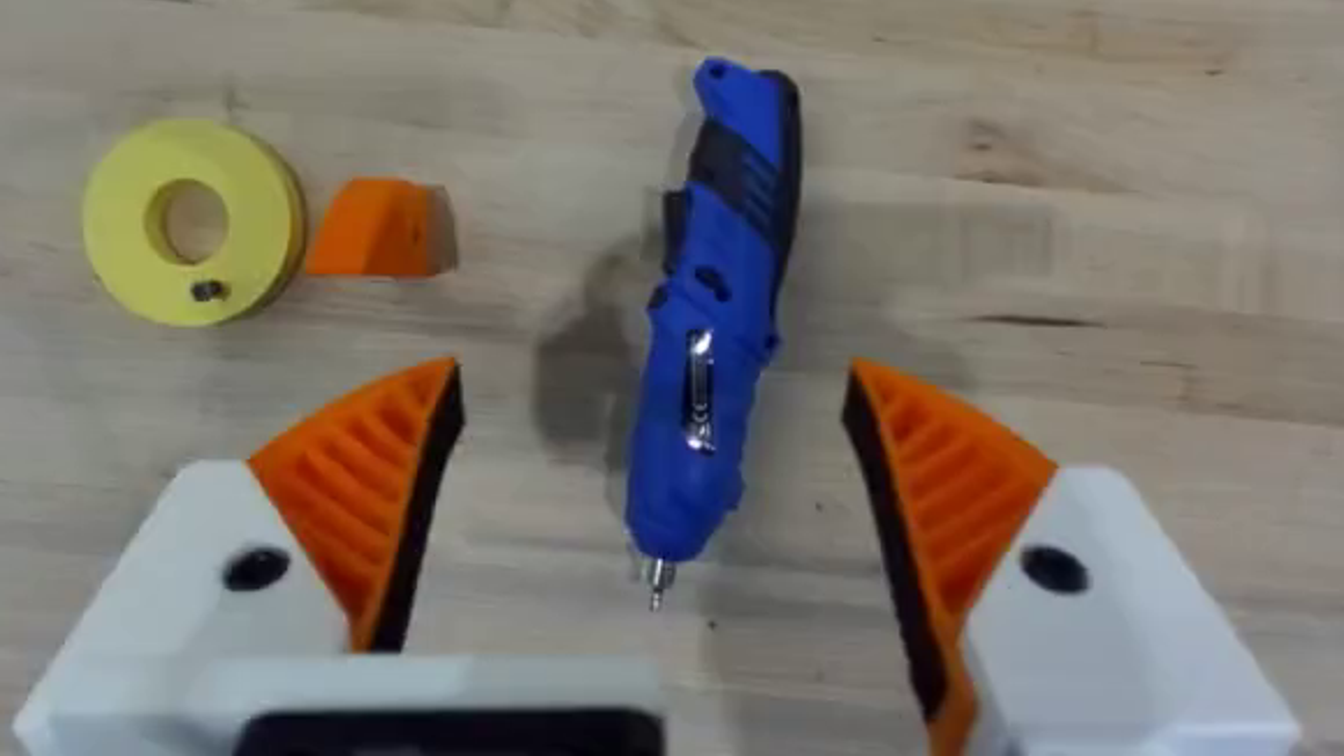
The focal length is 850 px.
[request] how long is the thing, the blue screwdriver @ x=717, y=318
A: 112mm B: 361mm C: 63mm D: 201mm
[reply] D
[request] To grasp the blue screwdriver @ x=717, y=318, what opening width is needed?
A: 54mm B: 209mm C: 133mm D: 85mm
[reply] A
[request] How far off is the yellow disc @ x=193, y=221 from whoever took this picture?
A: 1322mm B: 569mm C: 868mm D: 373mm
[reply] D
